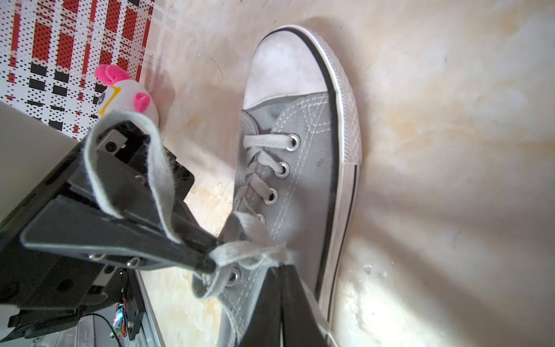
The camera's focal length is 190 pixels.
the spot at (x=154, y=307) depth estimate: 321 mm.
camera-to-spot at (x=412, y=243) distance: 104 mm.
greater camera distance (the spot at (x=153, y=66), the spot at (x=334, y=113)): The spot at (x=153, y=66).
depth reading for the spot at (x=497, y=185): 86 mm.
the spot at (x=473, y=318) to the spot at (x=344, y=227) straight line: 65 mm.
